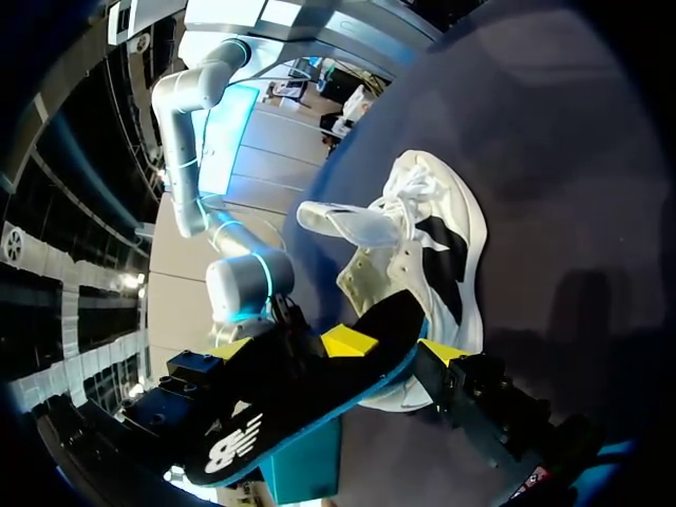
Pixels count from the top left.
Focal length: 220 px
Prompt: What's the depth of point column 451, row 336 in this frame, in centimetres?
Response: 15.3cm.

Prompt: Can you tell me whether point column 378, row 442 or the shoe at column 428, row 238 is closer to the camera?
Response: The shoe at column 428, row 238.

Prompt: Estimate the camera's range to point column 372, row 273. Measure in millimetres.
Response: 202mm.

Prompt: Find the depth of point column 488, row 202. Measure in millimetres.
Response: 191mm.

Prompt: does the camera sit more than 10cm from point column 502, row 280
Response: Yes.

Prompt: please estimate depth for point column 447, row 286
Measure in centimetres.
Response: 16.2cm.

